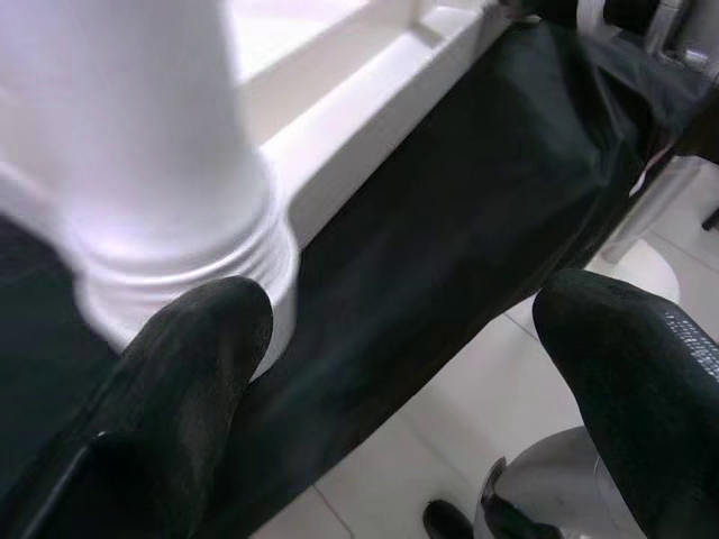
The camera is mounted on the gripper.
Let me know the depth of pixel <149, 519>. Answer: 2.4 in
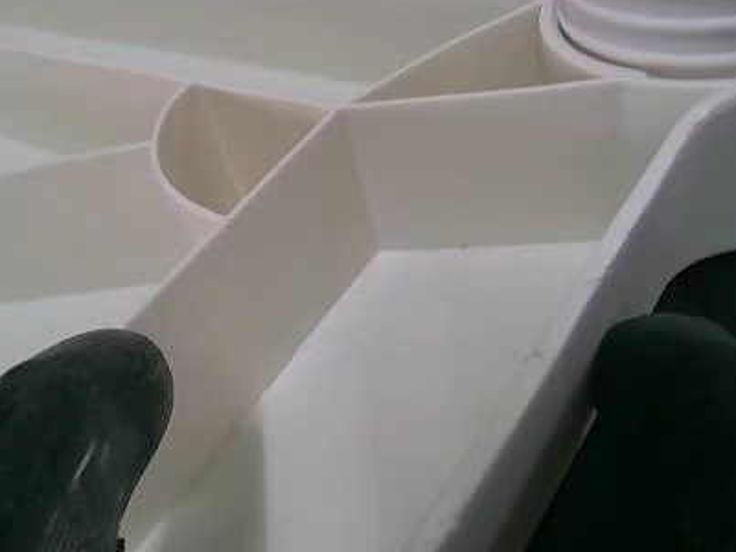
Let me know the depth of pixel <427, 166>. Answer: 5.7 in
